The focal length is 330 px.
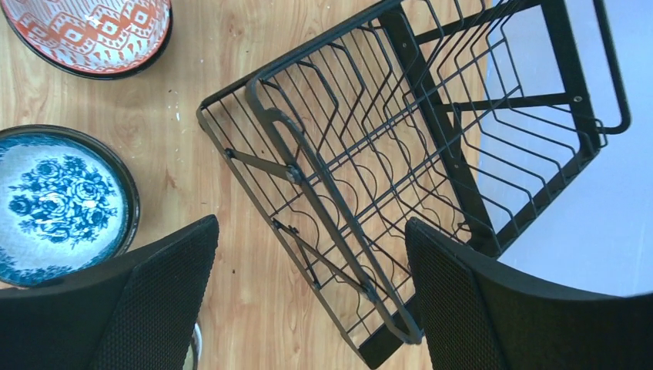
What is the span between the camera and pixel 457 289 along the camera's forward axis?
0.299 ft

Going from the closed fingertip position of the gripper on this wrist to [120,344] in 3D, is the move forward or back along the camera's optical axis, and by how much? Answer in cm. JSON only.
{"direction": "back", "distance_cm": 6.9}

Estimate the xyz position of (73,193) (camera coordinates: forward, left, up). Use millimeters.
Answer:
(298, 227, -10)

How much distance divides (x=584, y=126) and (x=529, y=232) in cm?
25.1

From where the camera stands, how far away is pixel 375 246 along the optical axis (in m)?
0.505

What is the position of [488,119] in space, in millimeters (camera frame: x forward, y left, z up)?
(560, -280, 107)

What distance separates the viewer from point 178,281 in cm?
11.0

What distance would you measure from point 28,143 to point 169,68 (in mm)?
162

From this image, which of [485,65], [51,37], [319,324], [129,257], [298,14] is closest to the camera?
[129,257]

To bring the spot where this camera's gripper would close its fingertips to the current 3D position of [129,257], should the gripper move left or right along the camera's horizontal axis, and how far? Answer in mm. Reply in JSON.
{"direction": "left", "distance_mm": 52}

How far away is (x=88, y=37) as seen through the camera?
0.302 m

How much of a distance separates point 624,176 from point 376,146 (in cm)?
31.0

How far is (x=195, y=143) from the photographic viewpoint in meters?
0.389

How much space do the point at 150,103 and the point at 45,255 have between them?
17.8 cm

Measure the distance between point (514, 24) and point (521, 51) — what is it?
0.049m

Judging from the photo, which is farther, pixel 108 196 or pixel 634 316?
pixel 108 196

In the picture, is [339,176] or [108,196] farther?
[339,176]

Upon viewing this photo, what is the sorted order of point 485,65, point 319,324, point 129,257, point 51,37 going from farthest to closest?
1. point 485,65
2. point 319,324
3. point 51,37
4. point 129,257

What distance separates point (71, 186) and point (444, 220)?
51.8 centimetres

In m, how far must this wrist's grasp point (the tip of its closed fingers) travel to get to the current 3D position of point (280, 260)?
0.317

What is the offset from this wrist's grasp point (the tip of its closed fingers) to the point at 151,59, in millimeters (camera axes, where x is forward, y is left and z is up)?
(146, 149, 130)

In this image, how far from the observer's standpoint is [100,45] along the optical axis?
0.999ft

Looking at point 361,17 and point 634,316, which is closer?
point 634,316

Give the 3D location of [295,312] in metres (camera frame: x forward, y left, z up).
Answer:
(0.469, 0.040, -0.184)

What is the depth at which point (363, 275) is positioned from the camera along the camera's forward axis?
0.698 feet

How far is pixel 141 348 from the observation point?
8.9cm

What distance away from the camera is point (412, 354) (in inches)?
22.53
